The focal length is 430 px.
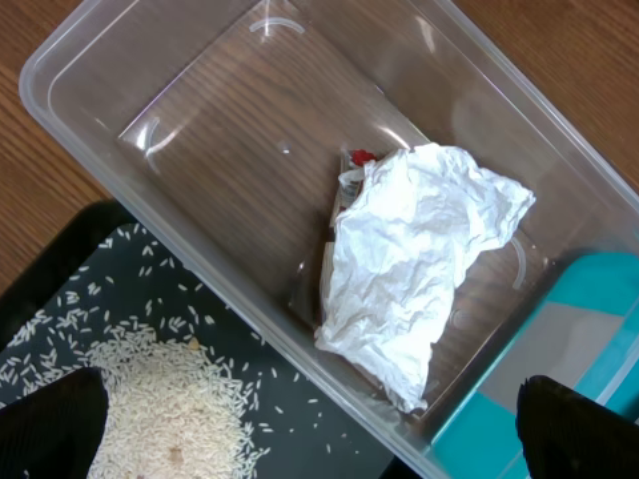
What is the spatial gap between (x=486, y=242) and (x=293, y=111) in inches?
6.52

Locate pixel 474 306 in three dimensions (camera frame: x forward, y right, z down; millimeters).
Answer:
(321, 115, 50)

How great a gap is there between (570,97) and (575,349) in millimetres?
207

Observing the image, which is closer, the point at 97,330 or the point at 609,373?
the point at 609,373

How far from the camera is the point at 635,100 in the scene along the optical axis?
13.92 inches

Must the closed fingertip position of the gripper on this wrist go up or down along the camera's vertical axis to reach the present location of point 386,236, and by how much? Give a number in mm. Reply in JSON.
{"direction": "up", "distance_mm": 36}

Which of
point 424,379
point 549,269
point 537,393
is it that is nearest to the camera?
point 537,393

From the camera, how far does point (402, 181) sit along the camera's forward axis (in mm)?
272

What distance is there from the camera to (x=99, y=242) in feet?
0.920

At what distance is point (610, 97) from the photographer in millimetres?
351

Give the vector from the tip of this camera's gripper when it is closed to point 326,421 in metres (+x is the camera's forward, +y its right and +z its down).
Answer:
(0.202, 0.007, 0.091)

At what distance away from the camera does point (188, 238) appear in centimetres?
20.9

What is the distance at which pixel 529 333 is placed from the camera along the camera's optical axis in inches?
11.62

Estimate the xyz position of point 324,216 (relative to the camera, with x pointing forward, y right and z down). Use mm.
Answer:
(308, 3, -16)

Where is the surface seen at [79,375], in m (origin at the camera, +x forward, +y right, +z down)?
(0.086, -0.048, 0.027)

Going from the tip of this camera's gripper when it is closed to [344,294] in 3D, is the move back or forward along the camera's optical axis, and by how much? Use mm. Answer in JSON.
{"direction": "forward", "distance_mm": 145}

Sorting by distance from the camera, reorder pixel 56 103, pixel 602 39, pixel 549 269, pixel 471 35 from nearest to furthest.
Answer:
pixel 56 103
pixel 471 35
pixel 549 269
pixel 602 39

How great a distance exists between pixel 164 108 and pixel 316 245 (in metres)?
0.140

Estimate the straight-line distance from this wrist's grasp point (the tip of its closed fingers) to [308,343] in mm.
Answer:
144

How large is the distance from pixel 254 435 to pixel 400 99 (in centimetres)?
25.5

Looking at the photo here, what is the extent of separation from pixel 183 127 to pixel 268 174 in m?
0.066

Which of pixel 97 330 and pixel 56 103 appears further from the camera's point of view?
pixel 97 330

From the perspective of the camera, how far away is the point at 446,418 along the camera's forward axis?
304mm

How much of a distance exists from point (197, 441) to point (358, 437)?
10.9 cm

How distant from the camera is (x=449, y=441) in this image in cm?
31.0

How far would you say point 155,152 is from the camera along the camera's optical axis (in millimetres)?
292

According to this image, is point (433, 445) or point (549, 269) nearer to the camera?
point (433, 445)
